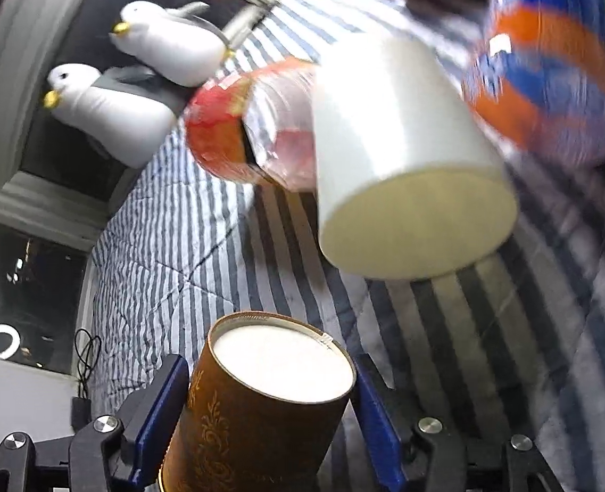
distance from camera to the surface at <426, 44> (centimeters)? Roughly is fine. 19 centimeters
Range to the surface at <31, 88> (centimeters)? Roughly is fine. 45 centimeters
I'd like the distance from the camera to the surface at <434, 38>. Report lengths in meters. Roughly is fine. 0.18 meters
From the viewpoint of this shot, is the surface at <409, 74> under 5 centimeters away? No
